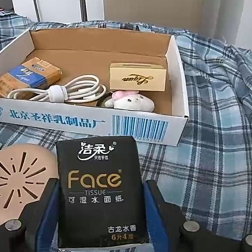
Operator: How much distance separates the camera from the black Face tissue pack at pixel (100,193)? (in m) Answer in a sentence.
Robot: The camera sees the black Face tissue pack at pixel (100,193) at a depth of 0.11 m.
Operator: The small wooden block at pixel (137,77), length end to end? (in m) Answer in a sentence.
Robot: Measured end to end, the small wooden block at pixel (137,77) is approximately 0.06 m.
